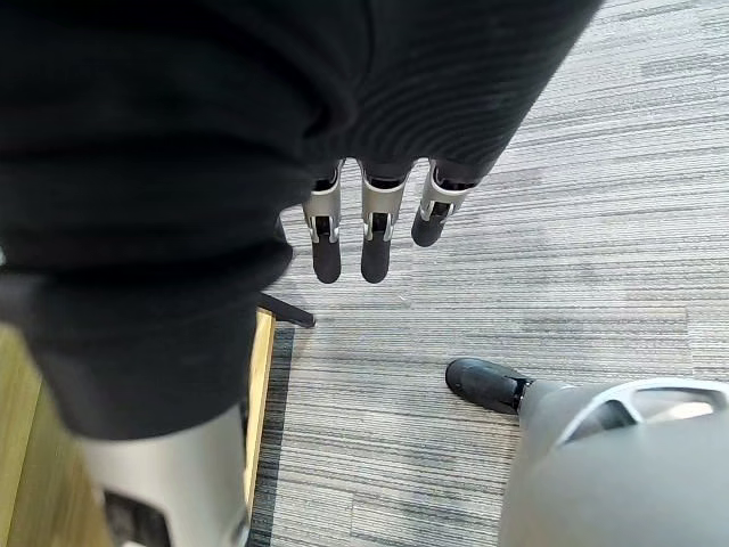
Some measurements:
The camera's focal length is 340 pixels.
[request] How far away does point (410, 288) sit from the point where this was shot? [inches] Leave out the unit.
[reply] 22.7
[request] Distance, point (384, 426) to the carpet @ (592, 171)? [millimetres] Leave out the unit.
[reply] 506
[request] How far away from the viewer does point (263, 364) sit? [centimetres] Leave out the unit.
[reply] 53.5
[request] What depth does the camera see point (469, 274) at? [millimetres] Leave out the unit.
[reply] 549
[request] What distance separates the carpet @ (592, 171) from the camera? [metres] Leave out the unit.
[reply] 0.518
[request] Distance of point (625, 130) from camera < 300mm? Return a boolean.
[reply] False
